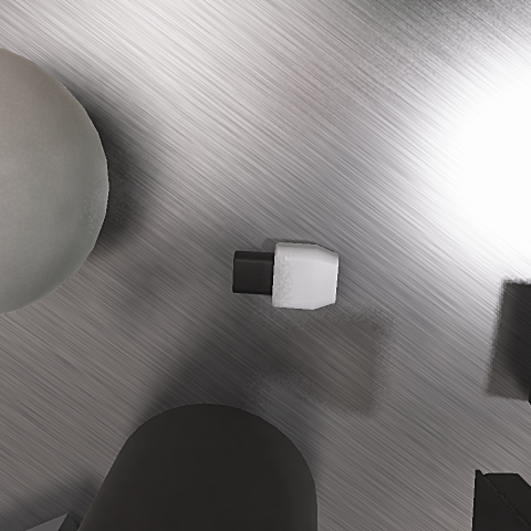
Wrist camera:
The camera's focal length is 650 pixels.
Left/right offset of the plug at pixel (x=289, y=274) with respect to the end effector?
Estimate: 19 millimeters right.

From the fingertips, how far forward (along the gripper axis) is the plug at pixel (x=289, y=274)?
Roughly 48 millimeters ahead of the tips.

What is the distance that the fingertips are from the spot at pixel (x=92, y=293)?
approx 86 millimeters

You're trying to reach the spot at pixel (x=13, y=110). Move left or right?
I'd say left.

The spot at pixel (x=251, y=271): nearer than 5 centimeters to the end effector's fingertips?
no

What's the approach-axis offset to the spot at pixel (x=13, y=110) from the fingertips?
Around 9 millimeters forward.

